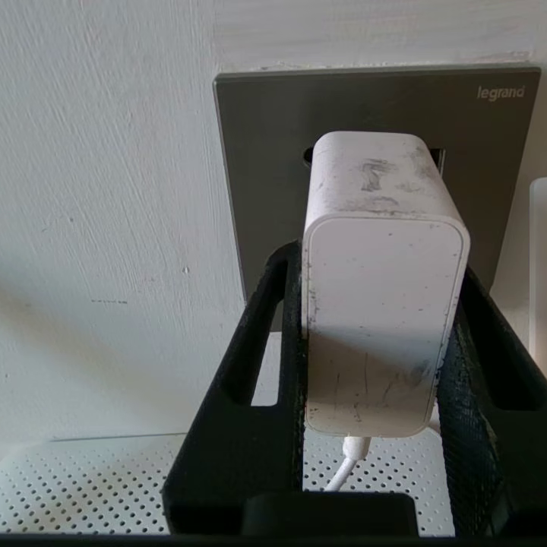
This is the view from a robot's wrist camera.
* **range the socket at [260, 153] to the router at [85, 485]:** 7 inches
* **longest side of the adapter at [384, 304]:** 3 inches
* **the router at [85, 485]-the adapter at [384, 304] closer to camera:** The adapter
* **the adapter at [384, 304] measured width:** 1 inch
